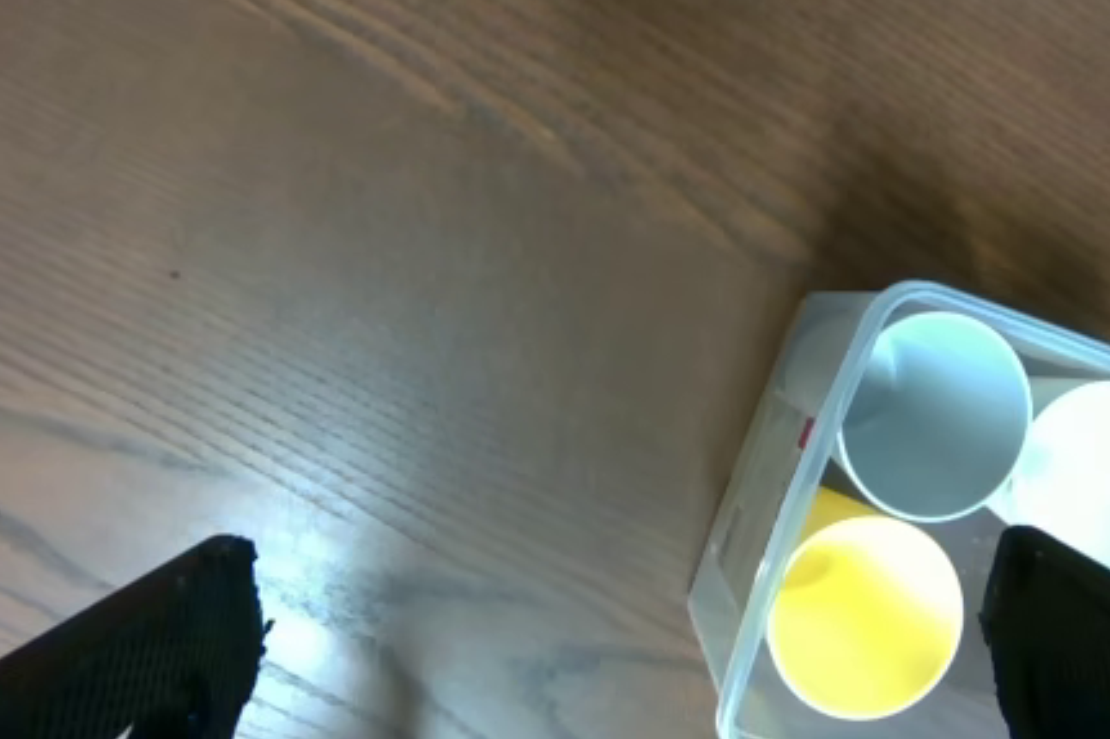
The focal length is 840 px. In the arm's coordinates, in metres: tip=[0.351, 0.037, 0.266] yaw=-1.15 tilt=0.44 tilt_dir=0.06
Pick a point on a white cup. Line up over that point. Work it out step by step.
White cup: at (1106, 485)
Spot straight below the gripper: (502, 326)
Error right in the picture ≈ 0.230 m
Error up in the picture ≈ -0.055 m
Picture right, in the arm's axes = (cos(yaw), sin(yaw)) = (cos(-1.15), sin(-1.15)) = (0.408, -0.913)
Picture up, in the arm's axes = (-sin(yaw), cos(yaw)) = (0.913, 0.408)
Move = error right * picture right + error up * picture up = 0.230 * (0.408, -0.913) + (-0.055) * (0.913, 0.408) = (0.044, -0.232) m
Goal = tip + move = (0.351, 0.037) + (0.044, -0.232) = (0.395, -0.195) m
Distance to move = sqrt(0.044^2 + (-0.232)^2) = 0.236 m
Already lined up (within 0.02 m)? 0.236 >= 0.02, so no
